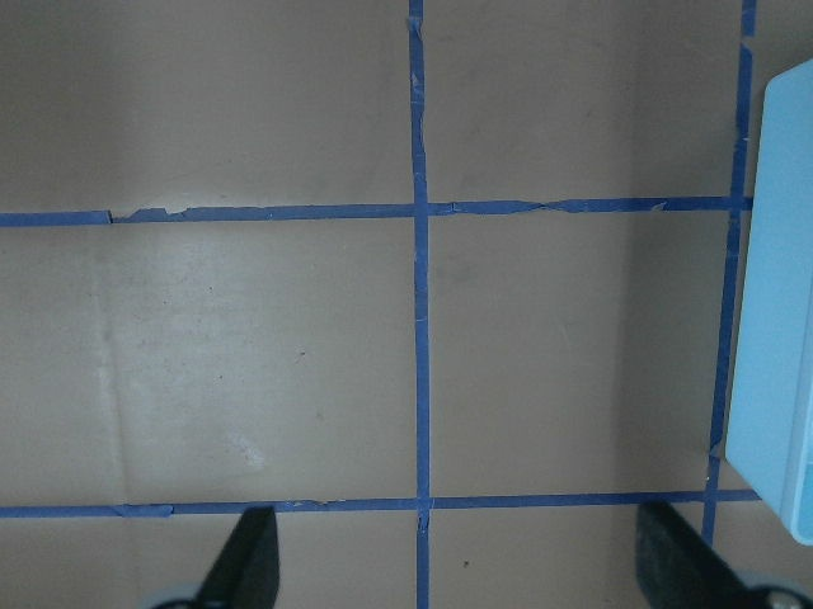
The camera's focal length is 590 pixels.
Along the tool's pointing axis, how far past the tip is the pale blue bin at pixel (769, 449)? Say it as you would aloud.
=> Twenty-five centimetres
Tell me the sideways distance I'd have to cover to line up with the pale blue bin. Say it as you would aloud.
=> Right: twenty-four centimetres
